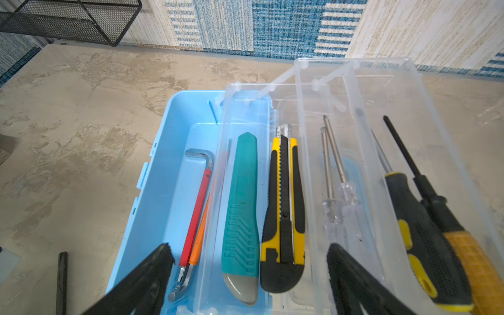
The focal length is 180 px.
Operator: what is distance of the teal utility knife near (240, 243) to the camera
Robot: 161 millimetres
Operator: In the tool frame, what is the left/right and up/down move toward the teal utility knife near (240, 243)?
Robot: Left by 6 millimetres, down by 51 millimetres
